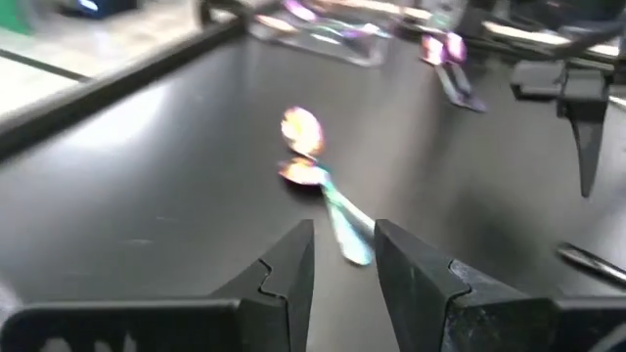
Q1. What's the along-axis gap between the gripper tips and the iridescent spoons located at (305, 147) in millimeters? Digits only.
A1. 196

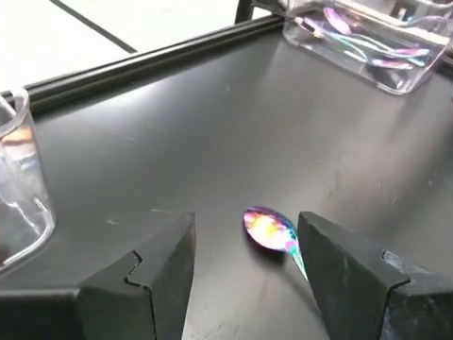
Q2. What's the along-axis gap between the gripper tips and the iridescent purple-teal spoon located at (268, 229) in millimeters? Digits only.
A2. 118

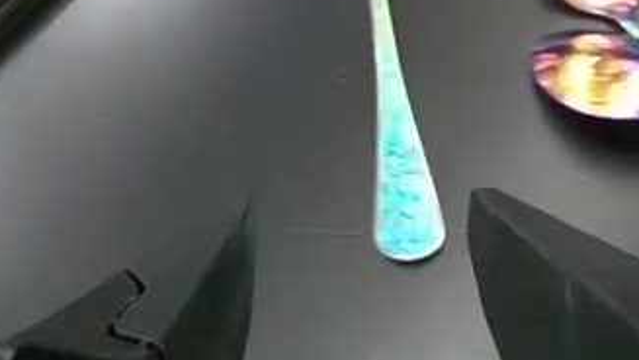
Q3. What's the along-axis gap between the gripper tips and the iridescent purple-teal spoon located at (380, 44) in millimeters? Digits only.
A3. 131

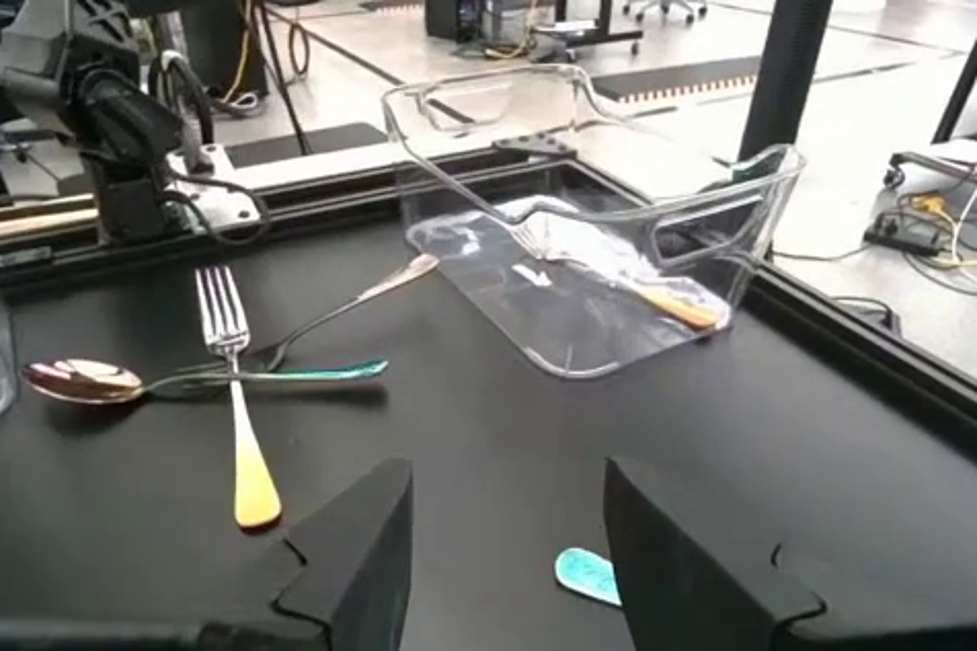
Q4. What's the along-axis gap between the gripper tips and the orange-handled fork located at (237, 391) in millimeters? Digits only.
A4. 257

